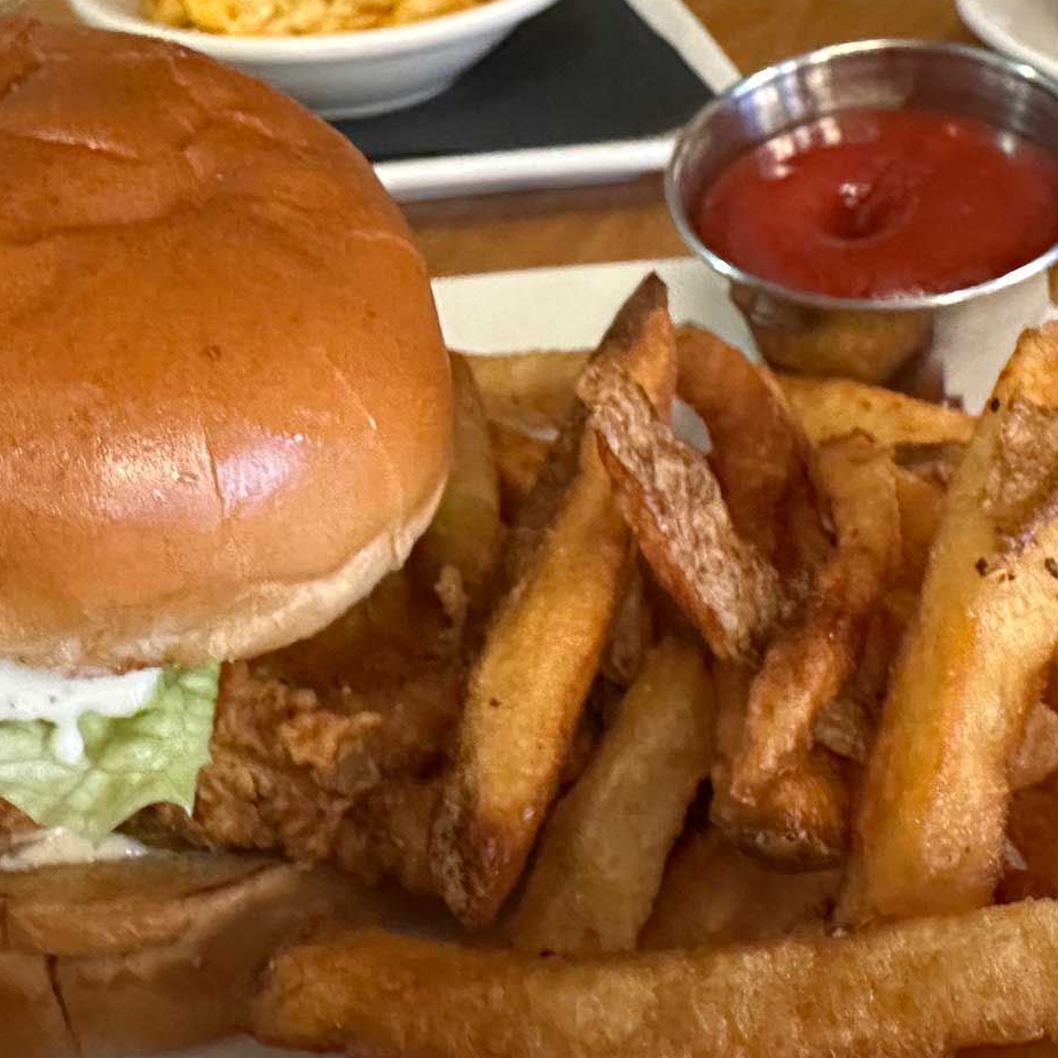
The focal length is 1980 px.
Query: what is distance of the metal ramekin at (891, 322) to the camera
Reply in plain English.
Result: The camera sees the metal ramekin at (891, 322) at a depth of 0.295 m.
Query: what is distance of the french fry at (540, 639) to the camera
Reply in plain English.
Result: The camera sees the french fry at (540, 639) at a depth of 0.227 m.
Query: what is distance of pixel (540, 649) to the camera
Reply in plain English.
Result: The camera sees pixel (540, 649) at a depth of 0.226 m.
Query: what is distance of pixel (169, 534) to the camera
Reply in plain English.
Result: The camera sees pixel (169, 534) at a depth of 0.216 m.
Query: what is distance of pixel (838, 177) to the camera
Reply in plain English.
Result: The camera sees pixel (838, 177) at a depth of 0.323 m.
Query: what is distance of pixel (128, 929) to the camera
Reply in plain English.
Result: The camera sees pixel (128, 929) at a depth of 0.241 m.
